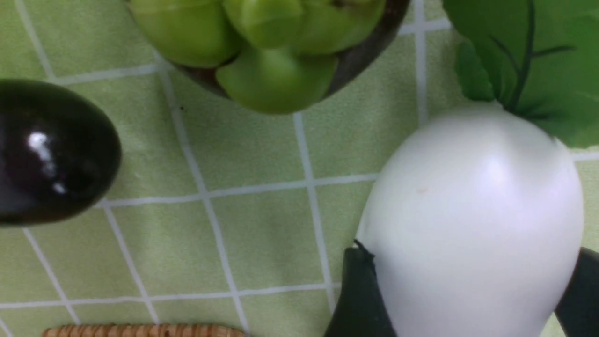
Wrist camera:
The surface at (18, 163) is how far from the camera? Tell me briefly.
Answer: From the lens, the surface at (18, 163) is about 10 cm away.
Tell me how far it is between the surface at (20, 246) and the surface at (204, 122). Tell me briefly.
Answer: Between the surface at (20, 246) and the surface at (204, 122), the distance is 11 cm.
what depth is the surface at (105, 23) at
Tell me briefly.
Answer: The camera is separated from the surface at (105, 23) by 13 cm.
